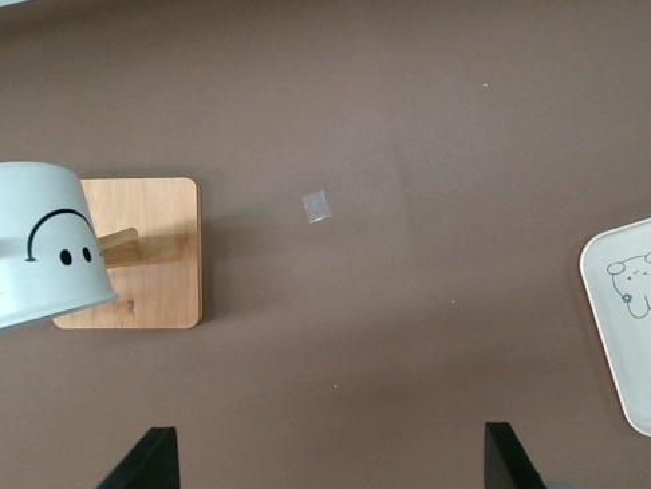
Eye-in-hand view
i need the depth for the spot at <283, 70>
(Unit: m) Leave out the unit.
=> 0.553
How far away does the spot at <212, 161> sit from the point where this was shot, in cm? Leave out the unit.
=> 56.4
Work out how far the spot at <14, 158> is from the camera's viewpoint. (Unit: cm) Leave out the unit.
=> 59.1
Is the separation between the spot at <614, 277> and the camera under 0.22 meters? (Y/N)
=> N
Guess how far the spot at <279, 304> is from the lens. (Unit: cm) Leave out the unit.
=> 55.6
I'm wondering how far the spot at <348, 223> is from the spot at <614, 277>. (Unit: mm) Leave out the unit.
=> 279
